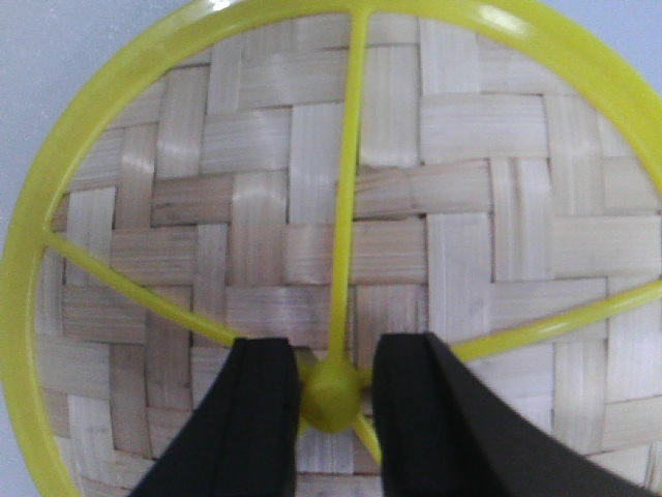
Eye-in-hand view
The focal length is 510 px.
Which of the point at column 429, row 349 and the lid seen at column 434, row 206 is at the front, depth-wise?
The point at column 429, row 349.
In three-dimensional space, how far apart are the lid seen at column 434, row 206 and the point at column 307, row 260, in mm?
About 35 mm.
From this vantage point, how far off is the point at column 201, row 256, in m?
About 0.137 m.
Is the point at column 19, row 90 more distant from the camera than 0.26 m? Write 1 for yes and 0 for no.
0
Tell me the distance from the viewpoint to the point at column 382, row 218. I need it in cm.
About 12.9 cm.
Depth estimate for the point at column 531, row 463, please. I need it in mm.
About 70 mm.
